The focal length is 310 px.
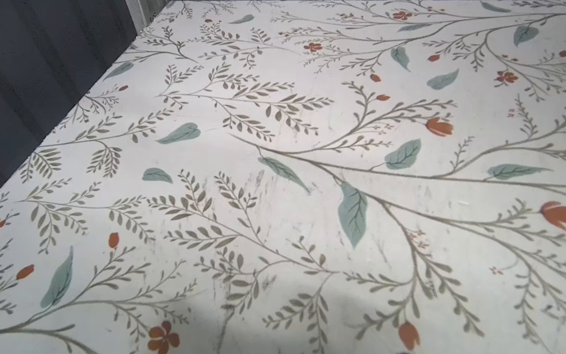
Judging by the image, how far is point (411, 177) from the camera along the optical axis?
0.191m

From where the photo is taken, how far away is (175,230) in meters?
0.168

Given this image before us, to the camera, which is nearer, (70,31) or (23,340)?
(23,340)

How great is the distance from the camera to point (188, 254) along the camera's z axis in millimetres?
159

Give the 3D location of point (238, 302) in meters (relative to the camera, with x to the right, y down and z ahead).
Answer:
(-0.022, 0.056, 0.143)

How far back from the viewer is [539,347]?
0.443ft

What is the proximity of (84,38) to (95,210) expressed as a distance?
0.240 m

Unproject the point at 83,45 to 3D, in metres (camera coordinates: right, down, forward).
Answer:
(-0.221, -0.136, 0.319)

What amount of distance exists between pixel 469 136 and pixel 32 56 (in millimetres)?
359

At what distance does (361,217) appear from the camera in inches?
6.81

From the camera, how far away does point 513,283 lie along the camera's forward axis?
0.152 metres

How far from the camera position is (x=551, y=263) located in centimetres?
15.8

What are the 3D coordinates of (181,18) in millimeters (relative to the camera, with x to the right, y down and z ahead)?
(-114, -164, 340)

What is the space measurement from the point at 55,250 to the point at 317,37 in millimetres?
265

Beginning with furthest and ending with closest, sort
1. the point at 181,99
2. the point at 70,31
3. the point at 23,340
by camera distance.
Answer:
the point at 70,31 → the point at 181,99 → the point at 23,340

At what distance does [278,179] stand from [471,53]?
18.9cm

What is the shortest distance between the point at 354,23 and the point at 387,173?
0.178 m

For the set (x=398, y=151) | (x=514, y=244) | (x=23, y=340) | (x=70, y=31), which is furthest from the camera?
(x=70, y=31)

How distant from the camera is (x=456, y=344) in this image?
134 millimetres

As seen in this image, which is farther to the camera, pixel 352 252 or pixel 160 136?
pixel 160 136

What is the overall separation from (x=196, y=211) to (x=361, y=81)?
0.159 meters

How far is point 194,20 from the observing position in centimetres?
33.6

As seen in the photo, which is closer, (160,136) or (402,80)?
(160,136)
